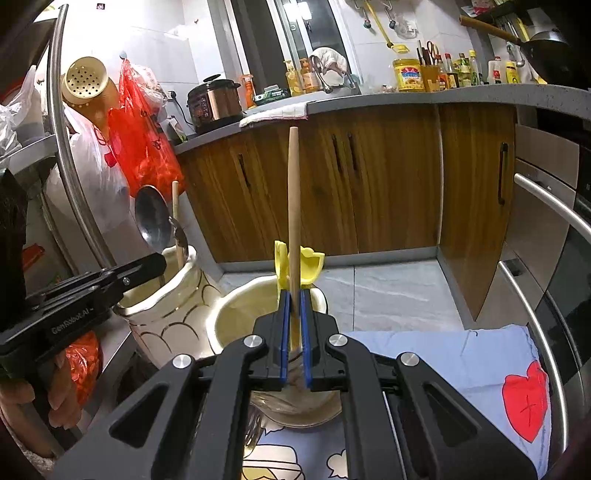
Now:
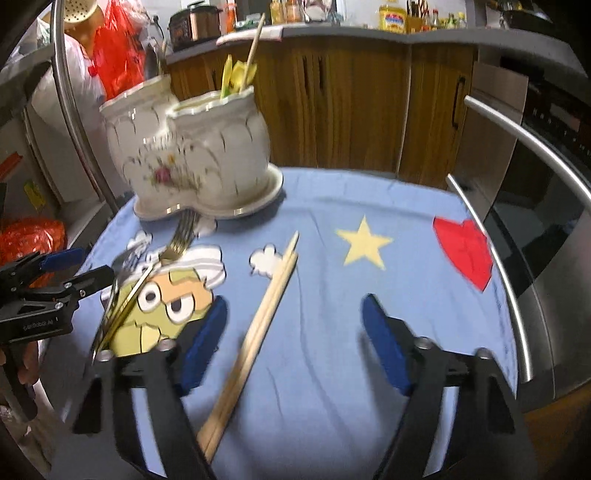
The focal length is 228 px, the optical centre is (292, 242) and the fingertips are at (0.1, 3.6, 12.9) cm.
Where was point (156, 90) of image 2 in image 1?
[189, 284]
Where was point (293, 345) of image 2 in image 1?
out of view
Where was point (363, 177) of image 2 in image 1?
[434, 334]
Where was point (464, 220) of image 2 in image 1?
[529, 365]
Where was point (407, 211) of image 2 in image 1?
[483, 385]
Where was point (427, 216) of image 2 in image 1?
[499, 384]
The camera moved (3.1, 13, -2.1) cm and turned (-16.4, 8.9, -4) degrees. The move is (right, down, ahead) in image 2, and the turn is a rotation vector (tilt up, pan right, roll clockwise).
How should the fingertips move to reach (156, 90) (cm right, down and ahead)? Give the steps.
In image 1: (189, 284)
Lens distortion: too large to triangulate
Depth by eye: about 14.4 cm
Right of the camera: about -12.4 cm
Down from the camera: about -13.8 cm
From the fingertips = (right, down, depth) - fingertips = (-12.4, -13.8, 14.4) - (0.1, 3.6, 12.9) = (-12.5, -17.4, 1.5) cm
Between the fingers? no
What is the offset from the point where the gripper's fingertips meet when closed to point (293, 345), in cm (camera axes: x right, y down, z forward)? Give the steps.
In image 1: out of view, so can't triangulate
Depth by eye: about 13.5 cm
Right of the camera: about 0.0 cm
Down from the camera: about 6.6 cm
From the fingertips = (right, down, depth) - fingertips = (0.0, 6.6, 13.5) - (0.1, 3.6, 12.9) = (-0.1, 3.0, 0.6) cm
Between the fingers? no
